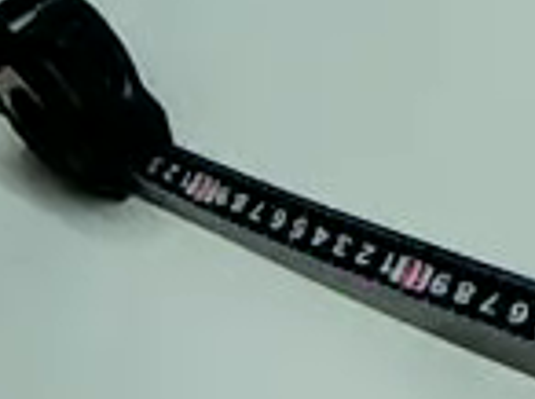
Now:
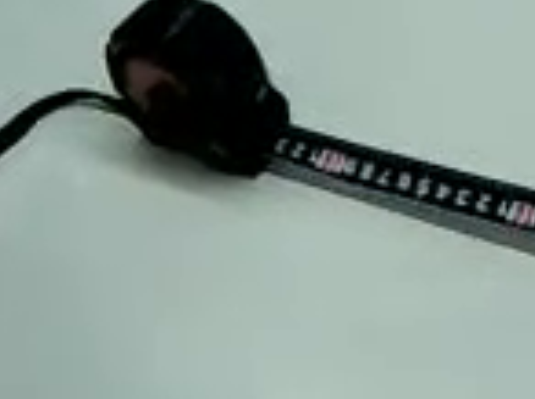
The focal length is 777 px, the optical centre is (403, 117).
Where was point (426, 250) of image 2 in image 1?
[305, 306]
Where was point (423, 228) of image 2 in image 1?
[297, 281]
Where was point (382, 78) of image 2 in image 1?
[295, 90]
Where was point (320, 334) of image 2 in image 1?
out of view
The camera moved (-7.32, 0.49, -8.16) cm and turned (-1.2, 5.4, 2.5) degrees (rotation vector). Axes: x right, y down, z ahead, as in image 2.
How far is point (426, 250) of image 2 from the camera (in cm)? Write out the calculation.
In image 1: (305, 306)
Lens distortion: too large to triangulate
Depth: about 34.9 cm
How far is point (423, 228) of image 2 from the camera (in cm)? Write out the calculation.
In image 1: (297, 281)
Lens distortion: small
Corrected for the turn = (297, 281) rotated by (1.2, -5.4, -2.5) degrees = (229, 273)
Disparity in x = 229 - 423 = -194 px
Pixels from centre = 229 - 403 = -174 px
Depth = (focal length * move right - pixels from centre * move ahead) / disparity = (777 * (-7.32) - (-174) * (-8.16)) / (-194) = (-5687.64 - 1419.84) / (-194) = -7107.48 / (-194) = 36.6 cm
